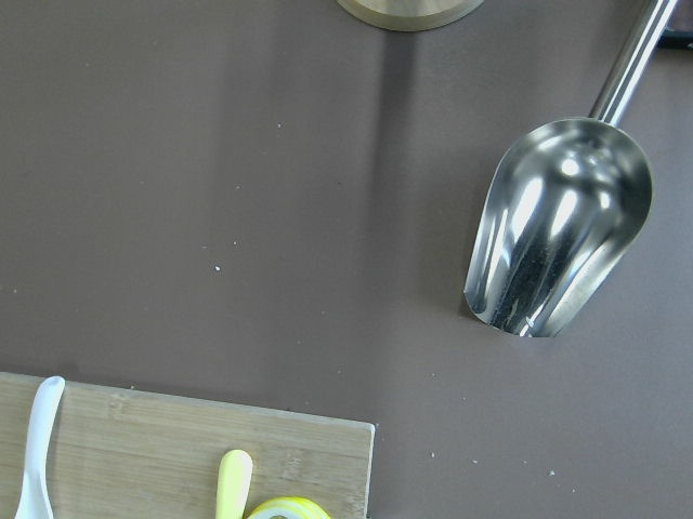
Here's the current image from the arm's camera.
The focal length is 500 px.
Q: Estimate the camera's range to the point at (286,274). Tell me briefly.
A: The point at (286,274) has a depth from the camera of 14.7in.
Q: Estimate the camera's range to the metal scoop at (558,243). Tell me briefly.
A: The metal scoop at (558,243) has a depth from the camera of 13.0in.
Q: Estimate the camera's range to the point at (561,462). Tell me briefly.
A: The point at (561,462) has a depth from the camera of 13.5in.
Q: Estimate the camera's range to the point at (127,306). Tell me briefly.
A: The point at (127,306) has a depth from the camera of 15.2in.
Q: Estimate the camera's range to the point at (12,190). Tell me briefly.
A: The point at (12,190) has a depth from the camera of 15.9in.
